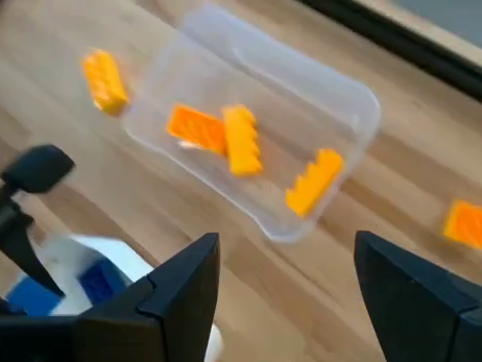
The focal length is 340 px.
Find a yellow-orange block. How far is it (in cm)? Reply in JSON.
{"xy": [472, 224], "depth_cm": 28.7}
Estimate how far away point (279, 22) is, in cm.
36.8
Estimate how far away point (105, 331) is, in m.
0.042
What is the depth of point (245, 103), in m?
0.367
